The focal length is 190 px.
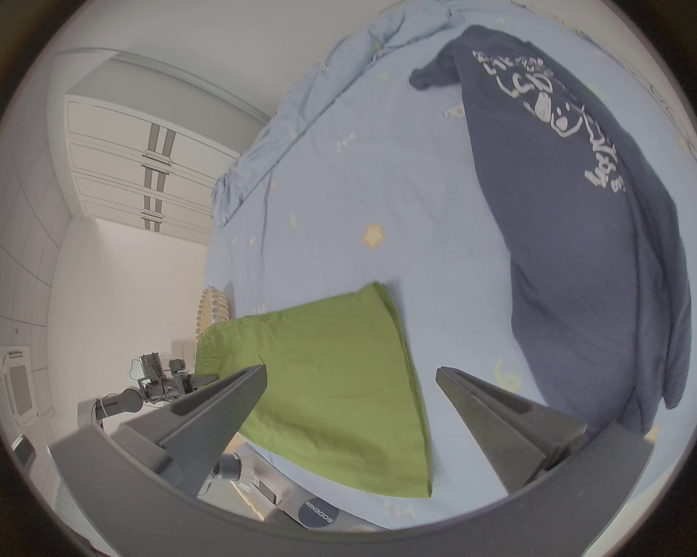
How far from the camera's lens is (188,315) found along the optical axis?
2346mm

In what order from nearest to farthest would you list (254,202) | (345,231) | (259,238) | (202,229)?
(345,231) → (259,238) → (254,202) → (202,229)

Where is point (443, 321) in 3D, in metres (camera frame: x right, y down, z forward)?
(0.099, 0.044, 0.180)

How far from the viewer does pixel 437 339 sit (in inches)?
7.10

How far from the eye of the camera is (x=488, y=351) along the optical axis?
0.478ft

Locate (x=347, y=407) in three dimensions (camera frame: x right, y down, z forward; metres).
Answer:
(0.000, 0.173, 0.222)

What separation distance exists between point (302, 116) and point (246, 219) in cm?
41.2

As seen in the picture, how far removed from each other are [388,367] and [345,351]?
66 mm

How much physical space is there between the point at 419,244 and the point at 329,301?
0.495ft

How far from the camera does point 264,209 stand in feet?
1.75

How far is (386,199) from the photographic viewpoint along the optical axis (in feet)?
0.83

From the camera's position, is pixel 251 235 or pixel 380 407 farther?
pixel 251 235

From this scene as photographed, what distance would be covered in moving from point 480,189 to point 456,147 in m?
0.07

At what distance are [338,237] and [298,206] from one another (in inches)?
6.77

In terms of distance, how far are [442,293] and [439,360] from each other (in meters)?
0.07

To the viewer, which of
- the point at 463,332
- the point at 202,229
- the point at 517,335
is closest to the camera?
the point at 517,335

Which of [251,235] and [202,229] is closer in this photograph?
[251,235]

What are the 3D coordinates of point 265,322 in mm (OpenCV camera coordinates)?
(-170, 92, 366)

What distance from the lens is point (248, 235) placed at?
58.4 centimetres

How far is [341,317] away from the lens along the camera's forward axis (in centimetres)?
25.9

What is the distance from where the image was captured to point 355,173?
0.990 feet

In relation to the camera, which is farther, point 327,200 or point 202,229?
point 202,229

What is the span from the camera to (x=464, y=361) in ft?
0.52
